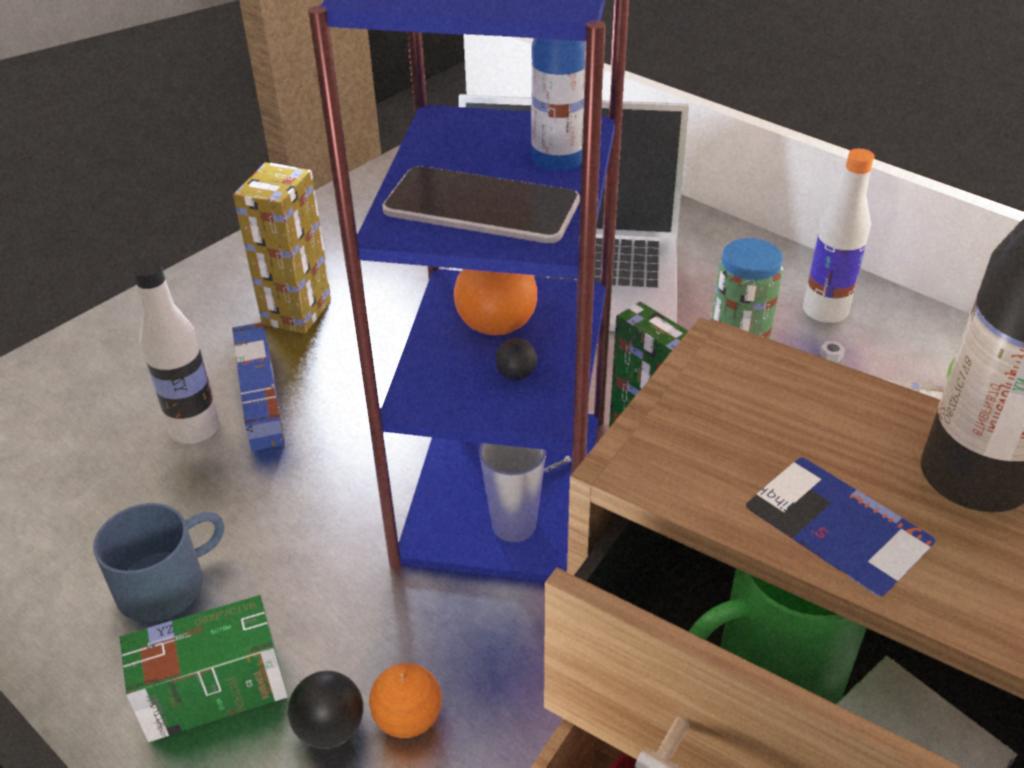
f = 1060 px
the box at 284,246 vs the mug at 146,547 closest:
The mug.
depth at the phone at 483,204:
0.871 m.
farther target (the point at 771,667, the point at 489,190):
The point at 489,190.
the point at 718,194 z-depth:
1.589 m.
